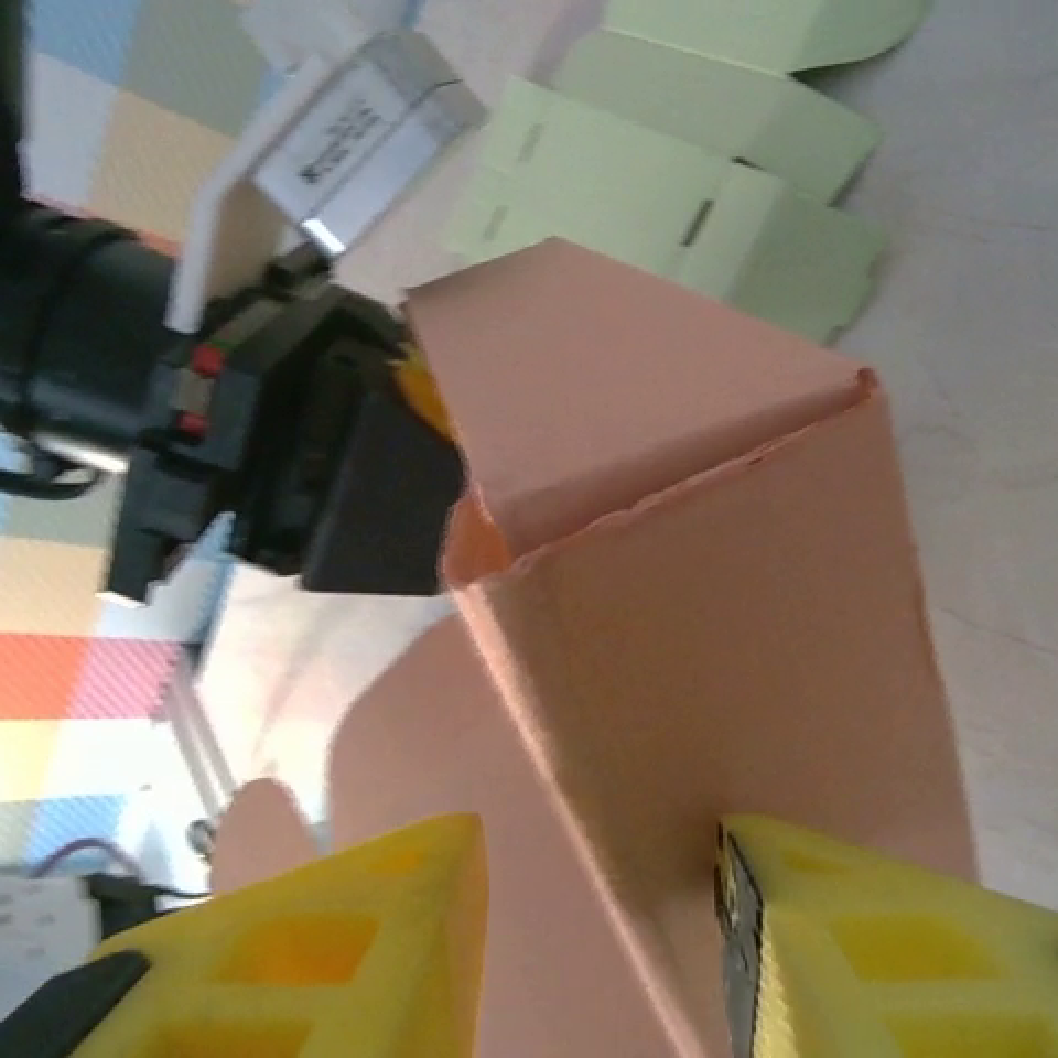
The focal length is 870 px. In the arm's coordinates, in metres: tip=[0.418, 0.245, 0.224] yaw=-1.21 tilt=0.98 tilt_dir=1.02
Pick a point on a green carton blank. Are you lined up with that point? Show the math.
Green carton blank: pixel (754, 115)
Going straight down, the gripper lands at: (609, 857)
Offset right in the image: about -0.087 m, ignoring height (the point only appears right of the landing spot because of the viewpoint)
Offset up in the image: about 0.264 m
Image right, in the arm's axes = (cos(yaw), sin(yaw)) = (cos(-1.21), sin(-1.21)) = (0.353, -0.936)
Image up, in the arm's axes = (-sin(yaw), cos(yaw)) = (0.936, 0.353)
Move = offset right * image right + offset up * image up = -0.087 * (0.353, -0.936) + 0.264 * (0.936, 0.353) = (0.216, 0.175) m
Target = tip + move = (0.418, 0.245) + (0.216, 0.175) = (0.634, 0.420) m
Distance to move = sqrt(0.216^2 + 0.175^2) = 0.278 m
Lined up (within 0.02 m)? 0.278 >= 0.02, so no
